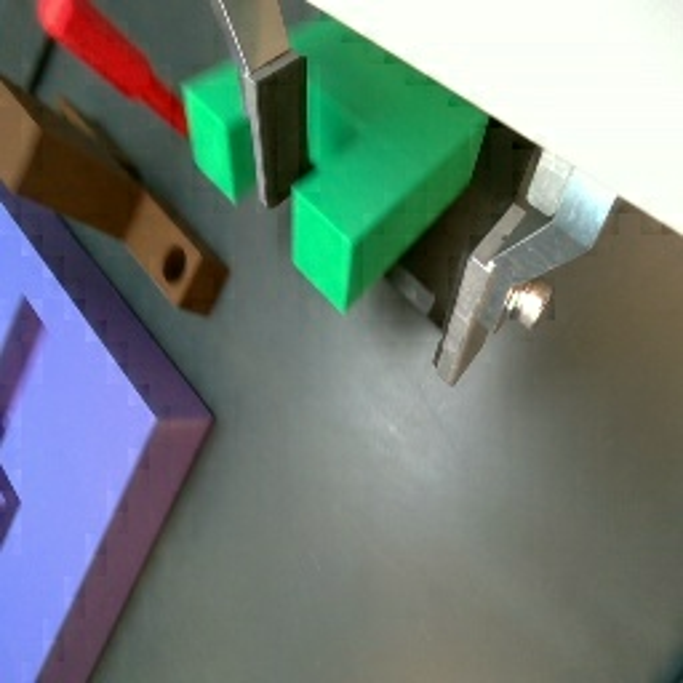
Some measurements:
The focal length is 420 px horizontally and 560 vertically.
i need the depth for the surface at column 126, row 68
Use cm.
24.4 centimeters
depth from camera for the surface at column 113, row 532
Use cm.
24.1 centimeters
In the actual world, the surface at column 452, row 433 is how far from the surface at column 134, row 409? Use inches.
6.9 inches
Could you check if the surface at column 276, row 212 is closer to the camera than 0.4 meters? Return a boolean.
True
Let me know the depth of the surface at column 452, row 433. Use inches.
8.7 inches
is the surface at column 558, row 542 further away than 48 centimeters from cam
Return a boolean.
False
